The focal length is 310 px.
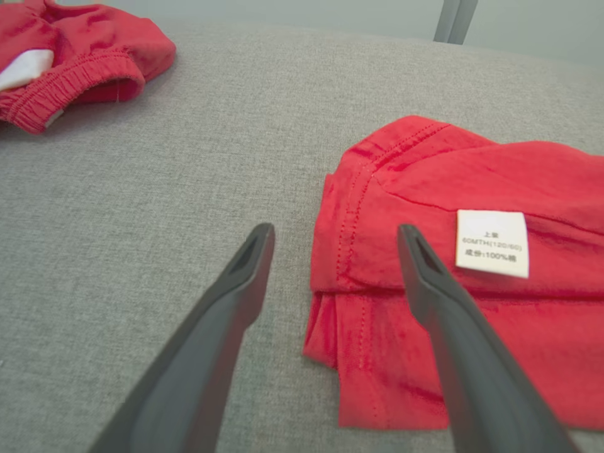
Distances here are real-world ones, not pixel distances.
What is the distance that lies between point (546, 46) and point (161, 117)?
0.791 meters

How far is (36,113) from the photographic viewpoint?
0.601 ft

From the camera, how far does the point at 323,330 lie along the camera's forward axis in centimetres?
12.2

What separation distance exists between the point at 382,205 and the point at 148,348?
11.2 cm

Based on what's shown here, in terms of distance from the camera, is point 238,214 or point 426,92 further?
point 426,92

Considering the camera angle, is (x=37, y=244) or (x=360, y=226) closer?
(x=360, y=226)

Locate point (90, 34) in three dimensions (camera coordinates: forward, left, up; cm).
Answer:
(21.0, 14.6, 13.2)

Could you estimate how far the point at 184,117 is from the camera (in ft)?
0.698

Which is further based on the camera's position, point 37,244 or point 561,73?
point 561,73

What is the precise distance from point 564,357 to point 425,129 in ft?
0.405

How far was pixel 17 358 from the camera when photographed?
127mm

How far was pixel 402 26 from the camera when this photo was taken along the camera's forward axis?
0.602 metres

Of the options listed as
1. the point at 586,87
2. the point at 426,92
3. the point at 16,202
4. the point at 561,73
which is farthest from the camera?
the point at 561,73

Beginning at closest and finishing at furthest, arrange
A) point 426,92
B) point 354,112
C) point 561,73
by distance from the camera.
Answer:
point 354,112 < point 426,92 < point 561,73

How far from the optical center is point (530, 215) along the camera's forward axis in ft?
0.403

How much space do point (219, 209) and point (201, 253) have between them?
2.6 cm

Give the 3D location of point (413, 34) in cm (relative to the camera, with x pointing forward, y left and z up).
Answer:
(60.9, -23.2, 40.4)

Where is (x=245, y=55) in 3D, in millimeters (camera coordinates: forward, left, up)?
(280, 52, 157)

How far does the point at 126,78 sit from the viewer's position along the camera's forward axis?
0.674ft

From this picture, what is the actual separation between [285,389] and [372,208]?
7.9 cm

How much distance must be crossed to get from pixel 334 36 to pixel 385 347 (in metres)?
0.329

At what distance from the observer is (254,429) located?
11.5cm

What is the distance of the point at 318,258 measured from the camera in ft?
0.410
